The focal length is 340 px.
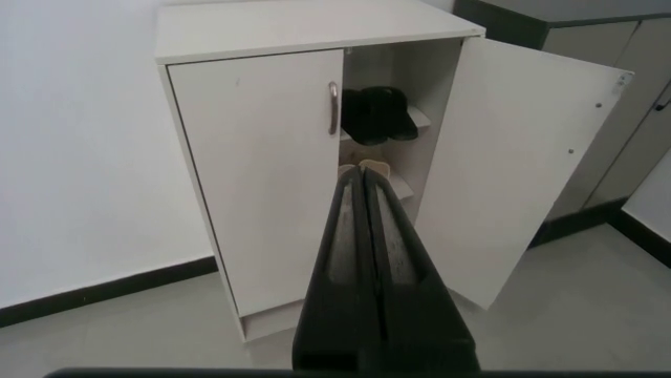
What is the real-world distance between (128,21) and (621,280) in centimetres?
154.1

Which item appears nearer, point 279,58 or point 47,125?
point 279,58

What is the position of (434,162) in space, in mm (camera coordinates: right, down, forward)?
(215, -63, 731)

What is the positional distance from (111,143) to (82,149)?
0.058 metres

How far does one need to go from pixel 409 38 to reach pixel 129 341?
990mm

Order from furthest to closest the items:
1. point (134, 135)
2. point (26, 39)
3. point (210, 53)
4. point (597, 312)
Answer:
point (597, 312)
point (134, 135)
point (26, 39)
point (210, 53)

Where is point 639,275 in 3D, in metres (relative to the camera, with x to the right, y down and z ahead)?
(1.030, 0.284, 1.139)

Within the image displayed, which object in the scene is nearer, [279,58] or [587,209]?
[279,58]

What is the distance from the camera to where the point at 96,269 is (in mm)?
916

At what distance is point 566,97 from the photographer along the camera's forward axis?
51.6 centimetres

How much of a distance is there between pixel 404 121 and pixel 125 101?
1.858 ft

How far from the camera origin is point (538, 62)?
51.5cm

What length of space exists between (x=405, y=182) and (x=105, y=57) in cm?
70.6

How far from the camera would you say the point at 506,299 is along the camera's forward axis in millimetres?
1046

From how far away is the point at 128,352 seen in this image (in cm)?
88.5

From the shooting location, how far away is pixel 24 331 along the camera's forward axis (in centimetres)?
90.9

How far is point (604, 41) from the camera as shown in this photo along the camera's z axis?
67.1 cm

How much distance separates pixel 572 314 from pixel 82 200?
1.378 meters

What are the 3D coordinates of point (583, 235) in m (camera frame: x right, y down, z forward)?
(0.915, 0.162, 1.240)

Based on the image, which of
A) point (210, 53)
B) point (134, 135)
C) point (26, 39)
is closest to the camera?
point (210, 53)

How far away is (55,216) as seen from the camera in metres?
0.786

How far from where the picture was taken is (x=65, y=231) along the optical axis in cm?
81.8

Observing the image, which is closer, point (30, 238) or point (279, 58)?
point (279, 58)
